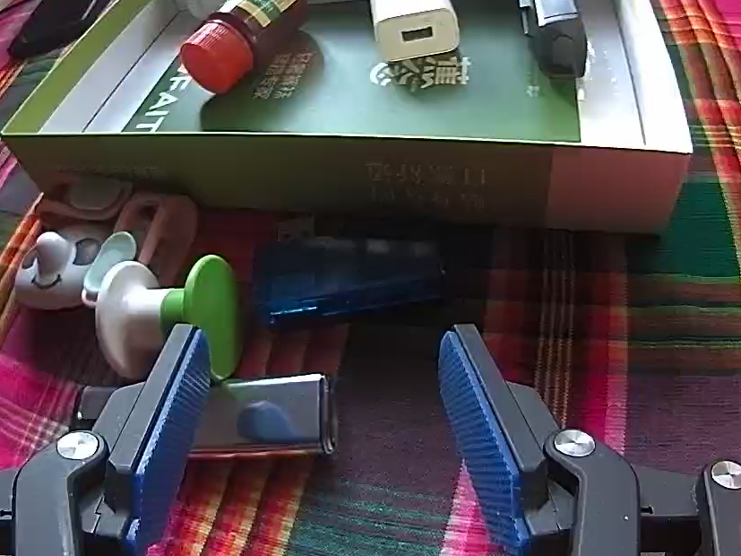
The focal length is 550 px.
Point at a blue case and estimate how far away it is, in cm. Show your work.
Position in the image: (347, 283)
Endpoints: (251, 287), (440, 261)
Apparent size = √((440 − 251)² + (287 − 261)²) = 191 px
True size ≈ 5.2 cm
Distance from the camera = focal length × true size ÷ apparent size = 550 × 5.2 ÷ 191 = 15.0 cm
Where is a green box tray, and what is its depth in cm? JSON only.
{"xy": [414, 171], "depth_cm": 14.7}
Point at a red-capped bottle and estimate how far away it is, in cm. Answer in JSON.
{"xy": [239, 34], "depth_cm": 21.9}
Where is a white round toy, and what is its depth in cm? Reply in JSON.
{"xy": [56, 265], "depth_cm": 16.6}
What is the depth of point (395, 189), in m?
0.155
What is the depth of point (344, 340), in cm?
14.8
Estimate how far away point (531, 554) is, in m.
0.061
